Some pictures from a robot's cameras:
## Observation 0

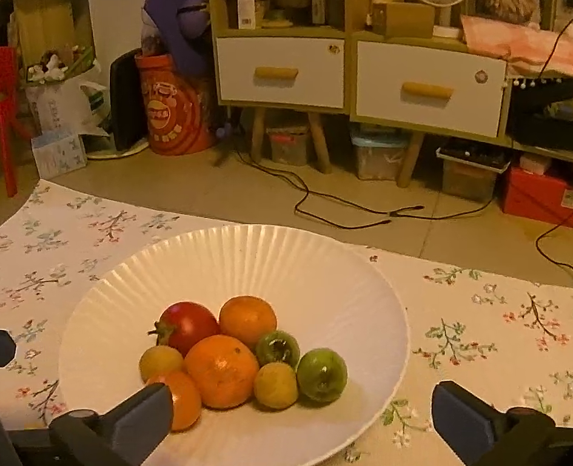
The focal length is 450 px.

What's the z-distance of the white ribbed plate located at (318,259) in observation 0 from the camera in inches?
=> 12.7 inches.
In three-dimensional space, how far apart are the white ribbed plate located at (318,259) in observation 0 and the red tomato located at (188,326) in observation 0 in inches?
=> 4.2 inches.
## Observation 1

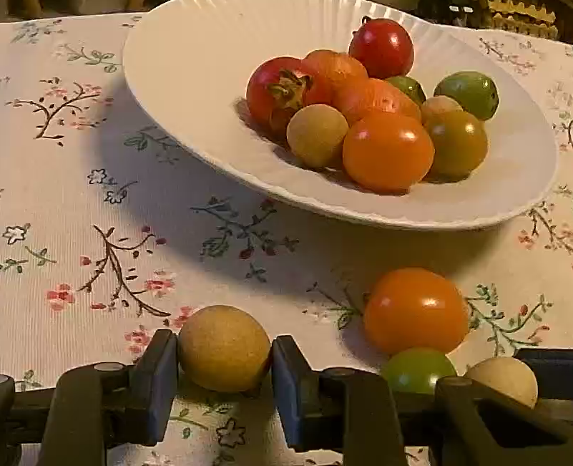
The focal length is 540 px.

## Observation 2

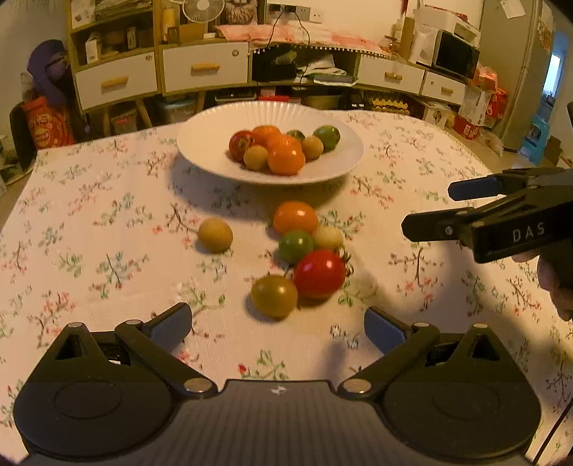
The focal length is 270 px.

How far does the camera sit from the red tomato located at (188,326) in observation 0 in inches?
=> 10.4 inches.
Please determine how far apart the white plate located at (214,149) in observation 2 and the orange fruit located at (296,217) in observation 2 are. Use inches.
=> 5.4 inches.
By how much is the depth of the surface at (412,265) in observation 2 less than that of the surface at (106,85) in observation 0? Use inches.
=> 54.5 inches.
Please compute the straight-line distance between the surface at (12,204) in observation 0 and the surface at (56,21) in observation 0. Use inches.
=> 33.3 inches.
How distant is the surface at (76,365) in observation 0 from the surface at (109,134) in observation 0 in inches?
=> 57.6 inches.
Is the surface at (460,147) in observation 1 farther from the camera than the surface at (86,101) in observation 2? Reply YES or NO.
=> NO.
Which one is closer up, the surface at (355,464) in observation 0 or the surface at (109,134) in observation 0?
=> The surface at (355,464) in observation 0.
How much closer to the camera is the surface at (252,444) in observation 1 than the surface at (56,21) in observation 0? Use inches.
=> 55.5 inches.
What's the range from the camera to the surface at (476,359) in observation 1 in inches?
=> 7.3 inches.
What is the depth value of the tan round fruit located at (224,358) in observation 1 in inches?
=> 5.8 inches.
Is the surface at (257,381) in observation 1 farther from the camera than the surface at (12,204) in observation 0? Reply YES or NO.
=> NO.
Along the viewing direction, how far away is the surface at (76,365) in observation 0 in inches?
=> 9.4 inches.
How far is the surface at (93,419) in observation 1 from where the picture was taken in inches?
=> 3.2 inches.
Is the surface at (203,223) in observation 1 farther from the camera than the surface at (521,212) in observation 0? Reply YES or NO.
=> NO.
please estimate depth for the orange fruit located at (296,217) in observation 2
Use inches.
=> 8.7 inches.
